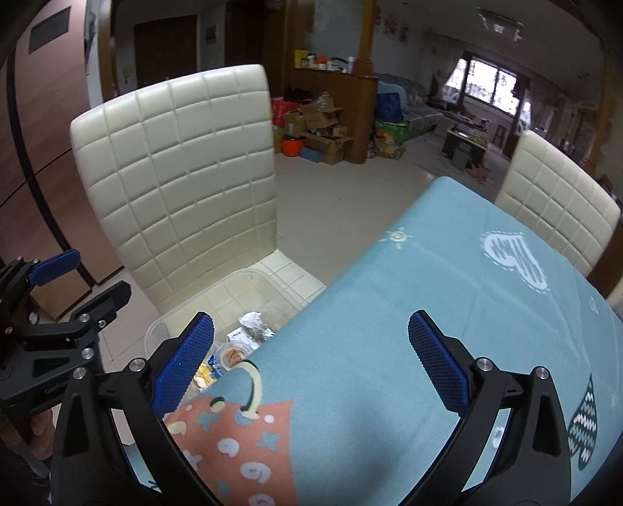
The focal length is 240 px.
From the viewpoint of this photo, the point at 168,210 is 393 millimeters away.
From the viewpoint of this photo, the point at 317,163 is 2132 millimeters away.
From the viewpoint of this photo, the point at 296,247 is 1359 millimeters away.
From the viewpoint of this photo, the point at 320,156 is 2113 millimeters away.
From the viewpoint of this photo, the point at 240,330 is 475 millimeters away.
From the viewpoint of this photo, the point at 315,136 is 2016 millimeters away.
